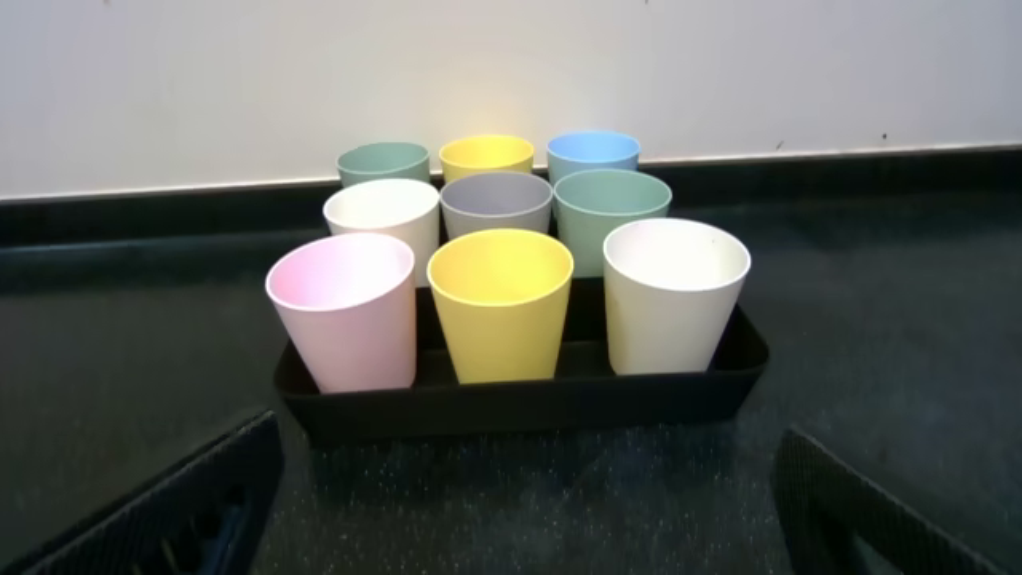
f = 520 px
the black tray near (591, 398) is the destination; in depth from the camera, the blue cup near (577, 146) goes closer
the depth move for the blue cup near (577, 146) to reach the white cup near (676, 261), relative to the camera, is closer
the on-screen vertical direction for getting the blue cup near (577, 146) to the black tray near (591, 398) is down
The displacement taking the black tray near (591, 398) to the green cup near (609, 198), expressed in the camera's left/right, up/down and forward/back, is 3.0 centimeters right, 12.3 centimeters up and 10.0 centimeters forward.
